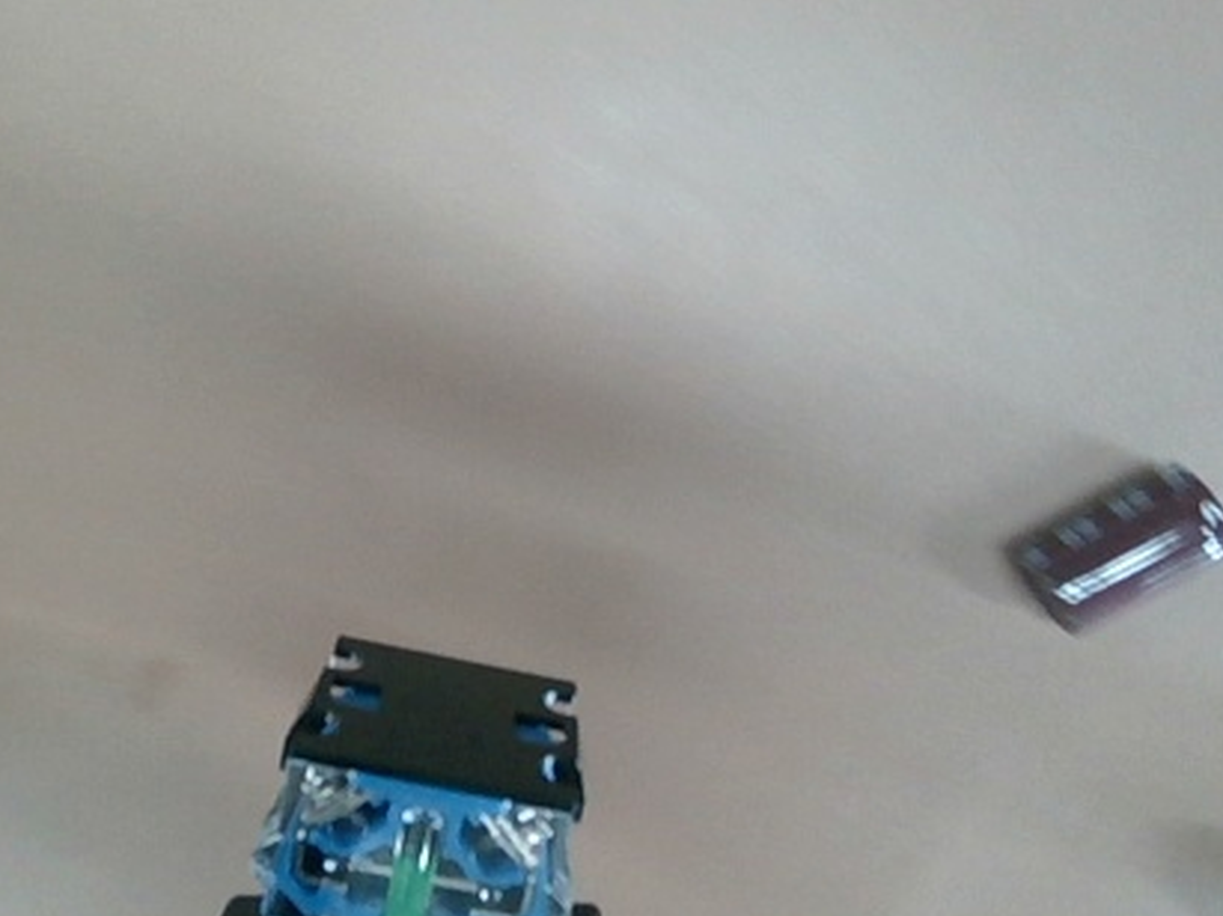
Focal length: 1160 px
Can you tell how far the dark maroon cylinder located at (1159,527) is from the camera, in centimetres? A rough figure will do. Approximately 33 centimetres.
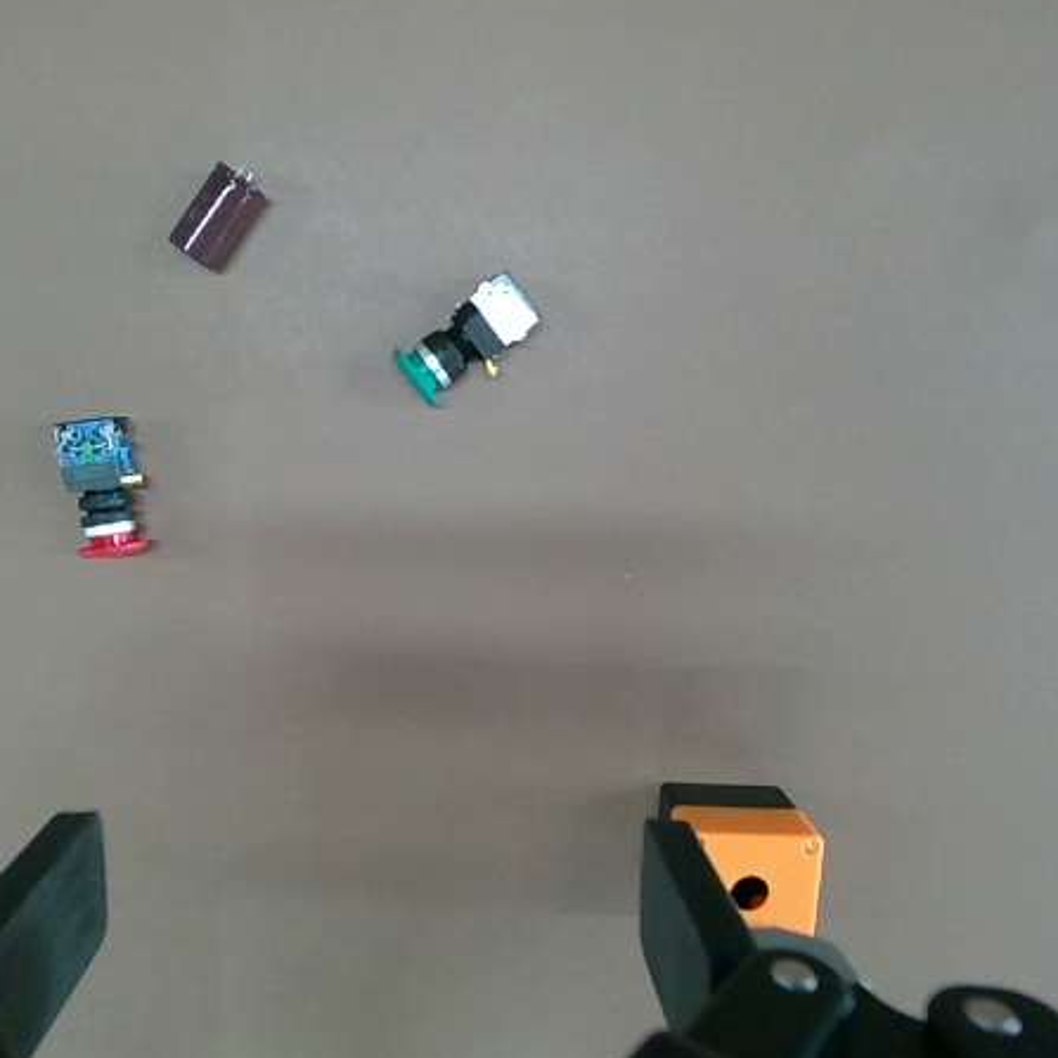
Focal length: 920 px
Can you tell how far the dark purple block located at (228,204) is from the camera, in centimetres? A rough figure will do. Approximately 49 centimetres.
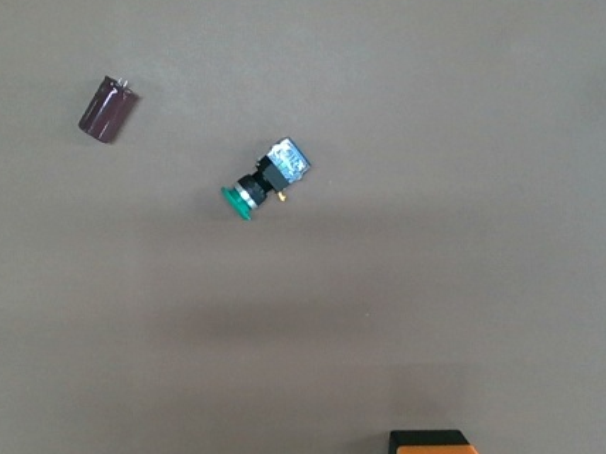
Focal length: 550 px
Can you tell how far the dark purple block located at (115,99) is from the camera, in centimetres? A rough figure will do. Approximately 47 centimetres.
